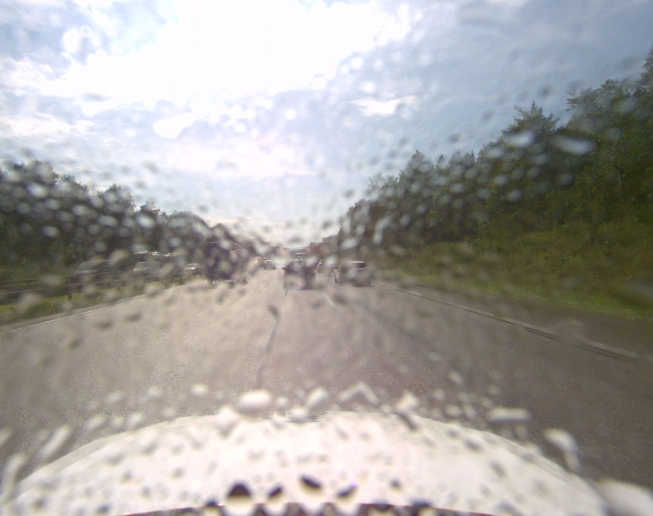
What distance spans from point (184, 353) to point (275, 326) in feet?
9.65

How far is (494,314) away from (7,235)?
56.5 m

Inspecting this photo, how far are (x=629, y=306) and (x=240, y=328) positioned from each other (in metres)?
12.6

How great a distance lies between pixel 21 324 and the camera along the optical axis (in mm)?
9602

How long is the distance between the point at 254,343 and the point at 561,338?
5.65 metres

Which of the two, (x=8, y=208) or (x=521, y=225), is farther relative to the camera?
(x=8, y=208)

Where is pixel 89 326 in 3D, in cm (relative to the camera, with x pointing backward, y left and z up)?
(-917, 568, -162)

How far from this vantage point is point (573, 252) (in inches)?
807

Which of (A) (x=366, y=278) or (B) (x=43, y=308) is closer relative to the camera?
(B) (x=43, y=308)

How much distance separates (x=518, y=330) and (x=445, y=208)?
3501cm

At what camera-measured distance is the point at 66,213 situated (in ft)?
223

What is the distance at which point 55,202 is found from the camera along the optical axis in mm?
58344

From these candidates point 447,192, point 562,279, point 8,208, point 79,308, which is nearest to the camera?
point 79,308

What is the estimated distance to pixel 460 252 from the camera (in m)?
34.7

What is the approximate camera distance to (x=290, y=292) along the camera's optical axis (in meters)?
18.7

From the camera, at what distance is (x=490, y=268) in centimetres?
2575

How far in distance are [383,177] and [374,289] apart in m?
51.3

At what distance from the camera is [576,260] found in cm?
1879

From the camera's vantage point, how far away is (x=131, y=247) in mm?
72715

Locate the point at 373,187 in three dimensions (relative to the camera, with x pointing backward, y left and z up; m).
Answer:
(-70.01, -7.73, 11.82)

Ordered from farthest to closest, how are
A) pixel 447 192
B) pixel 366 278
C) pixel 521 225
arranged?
pixel 447 192
pixel 521 225
pixel 366 278

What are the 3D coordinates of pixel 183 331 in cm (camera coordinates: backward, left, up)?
(-874, 321, -161)
